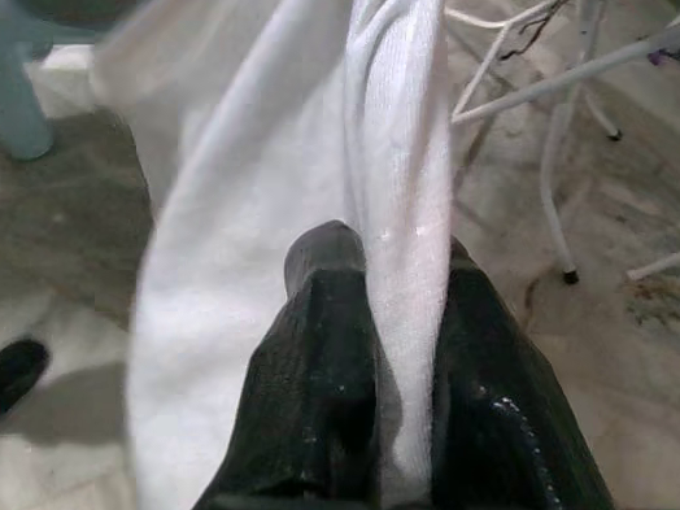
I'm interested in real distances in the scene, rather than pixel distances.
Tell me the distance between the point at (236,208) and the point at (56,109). ~38.7 in
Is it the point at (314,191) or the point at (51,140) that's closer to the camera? the point at (314,191)
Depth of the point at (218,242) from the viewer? ~4.5 in
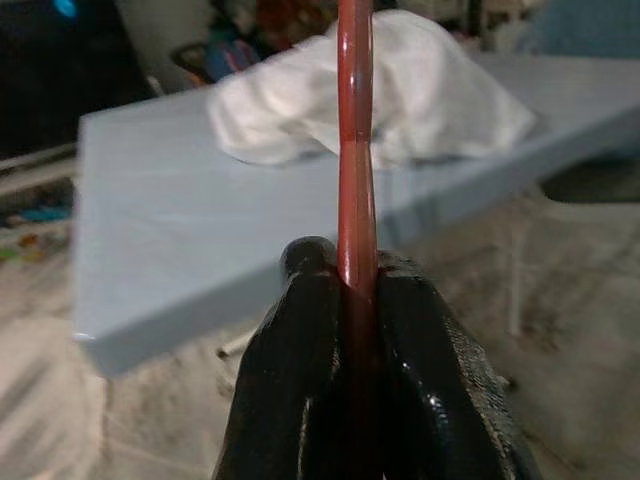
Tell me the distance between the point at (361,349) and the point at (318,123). ~14.4 in
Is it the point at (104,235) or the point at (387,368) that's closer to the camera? the point at (387,368)
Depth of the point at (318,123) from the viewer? ~16.2 in
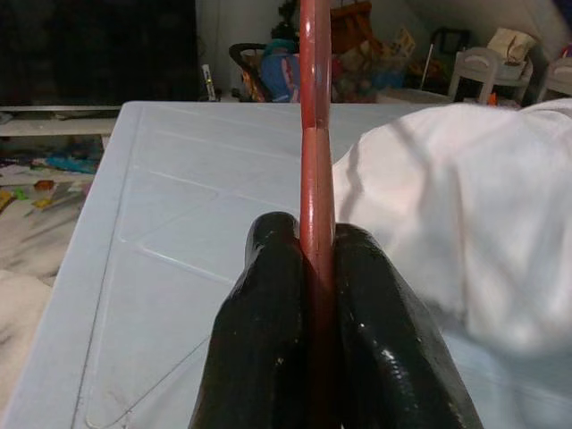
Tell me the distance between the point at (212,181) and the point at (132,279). ~6.5 in
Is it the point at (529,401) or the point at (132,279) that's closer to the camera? the point at (529,401)
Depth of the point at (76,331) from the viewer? ~7.9 in
